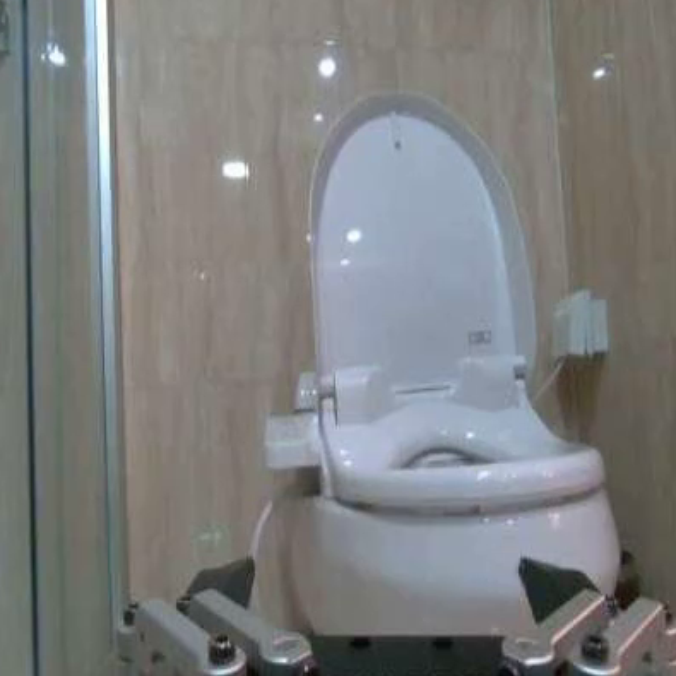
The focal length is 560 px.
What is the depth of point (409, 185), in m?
1.07
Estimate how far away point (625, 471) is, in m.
1.18
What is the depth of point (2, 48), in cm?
81.3
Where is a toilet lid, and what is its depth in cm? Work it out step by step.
Position in the image: (420, 266)
Opposite edges: (312, 245), (522, 236)
Size in pixels = sqrt((522 - 312)^2 + (245 - 236)^2) = 210 px
True size ≈ 39.0 cm
Distance = focal length * true size / size in pixels = 560 * 39.0 / 210 = 104.0 cm
